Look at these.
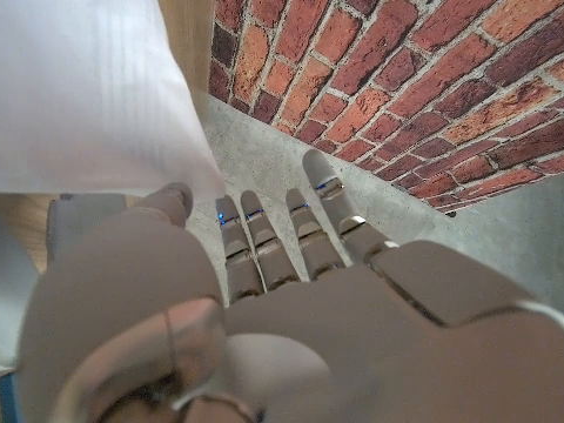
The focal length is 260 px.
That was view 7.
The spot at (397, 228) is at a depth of 92.3 cm.
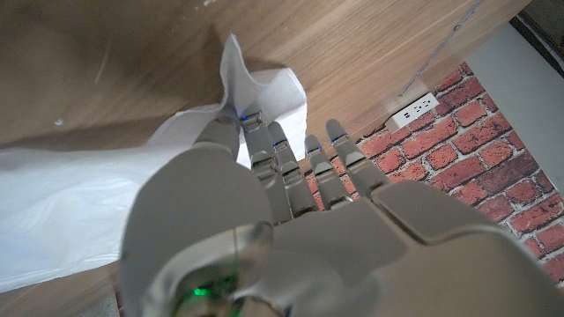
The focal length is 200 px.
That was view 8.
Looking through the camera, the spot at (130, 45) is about 9.0 cm away.
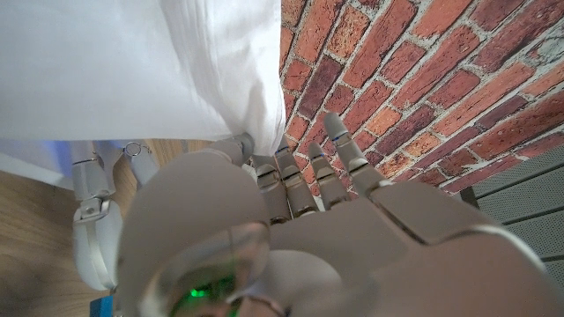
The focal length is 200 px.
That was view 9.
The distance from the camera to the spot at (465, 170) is 59.2 cm.
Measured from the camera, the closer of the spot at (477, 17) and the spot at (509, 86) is the spot at (477, 17).
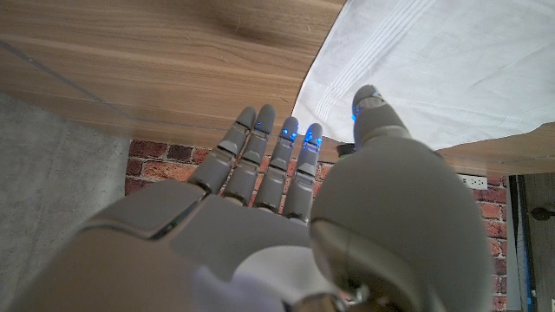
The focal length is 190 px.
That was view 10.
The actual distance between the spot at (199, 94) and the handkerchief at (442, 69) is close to 34.1 cm.
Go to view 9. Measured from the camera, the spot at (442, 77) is 44.0 cm away.
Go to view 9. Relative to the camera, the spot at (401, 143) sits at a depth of 59.3 cm.
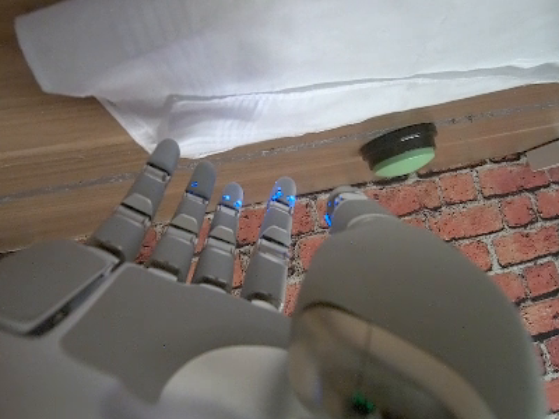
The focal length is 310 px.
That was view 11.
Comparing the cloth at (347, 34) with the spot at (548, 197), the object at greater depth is the spot at (548, 197).
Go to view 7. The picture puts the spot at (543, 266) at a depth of 112.3 cm.
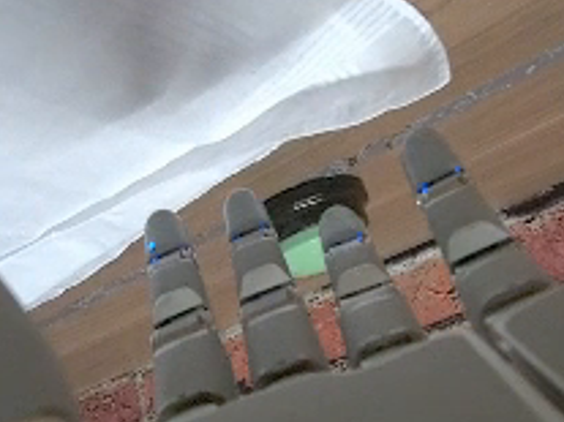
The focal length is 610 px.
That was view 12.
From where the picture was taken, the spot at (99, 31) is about 20.0 cm away.
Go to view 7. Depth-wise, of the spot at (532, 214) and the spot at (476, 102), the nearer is the spot at (476, 102).
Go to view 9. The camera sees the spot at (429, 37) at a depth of 39.6 cm.
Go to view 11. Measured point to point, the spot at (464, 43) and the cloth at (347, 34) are 10.1 cm apart.
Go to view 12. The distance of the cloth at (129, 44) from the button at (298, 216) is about 19.6 cm.
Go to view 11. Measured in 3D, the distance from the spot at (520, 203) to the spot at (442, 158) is 30.0 cm.
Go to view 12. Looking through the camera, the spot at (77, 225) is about 31.3 cm away.
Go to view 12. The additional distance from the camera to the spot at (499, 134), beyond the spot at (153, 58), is 20.2 cm.
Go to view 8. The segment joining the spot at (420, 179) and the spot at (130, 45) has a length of 81.4 cm.
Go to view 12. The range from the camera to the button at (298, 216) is 38.8 cm.
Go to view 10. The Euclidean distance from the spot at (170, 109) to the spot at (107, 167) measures 52.9 cm.
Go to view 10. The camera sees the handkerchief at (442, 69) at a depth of 21.7 cm.
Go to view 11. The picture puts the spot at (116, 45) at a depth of 13.2 cm.
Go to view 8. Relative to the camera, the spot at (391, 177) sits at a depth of 69.3 cm.
